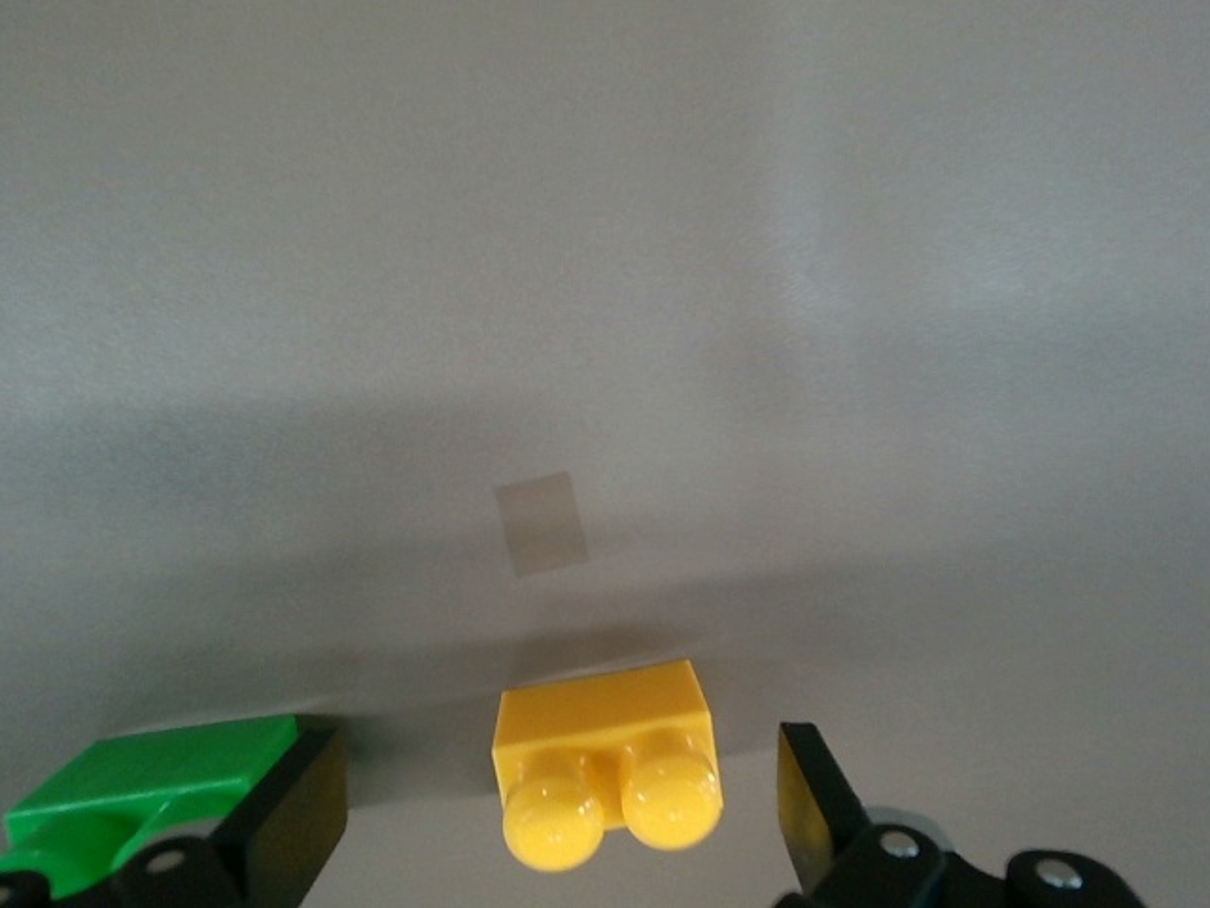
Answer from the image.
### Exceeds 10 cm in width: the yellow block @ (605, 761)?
No

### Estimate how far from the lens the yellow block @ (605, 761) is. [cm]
21.1 cm

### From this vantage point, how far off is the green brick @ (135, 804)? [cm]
20.1 cm

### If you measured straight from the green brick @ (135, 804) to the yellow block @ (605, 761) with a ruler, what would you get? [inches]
5.2 in

